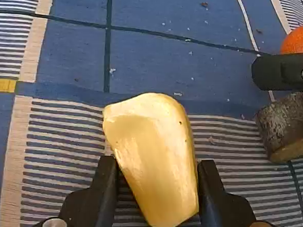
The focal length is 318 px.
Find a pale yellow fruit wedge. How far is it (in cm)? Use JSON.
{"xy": [154, 159], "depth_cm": 10.3}
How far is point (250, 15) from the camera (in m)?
0.217
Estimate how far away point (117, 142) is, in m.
0.107
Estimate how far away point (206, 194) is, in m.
0.093
